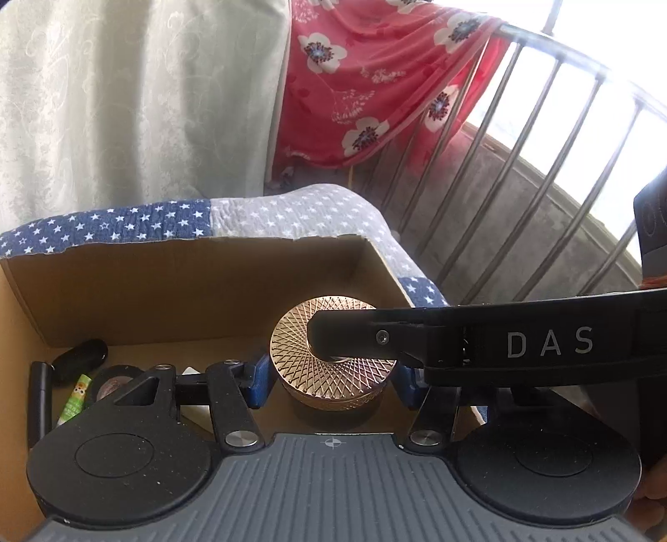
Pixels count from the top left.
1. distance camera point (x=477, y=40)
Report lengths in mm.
approximately 758 mm
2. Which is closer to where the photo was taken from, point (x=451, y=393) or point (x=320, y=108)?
point (x=451, y=393)
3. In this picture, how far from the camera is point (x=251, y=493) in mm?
approximately 45 mm
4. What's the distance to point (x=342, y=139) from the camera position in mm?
approximately 1198 mm
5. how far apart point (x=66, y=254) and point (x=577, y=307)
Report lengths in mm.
approximately 244 mm
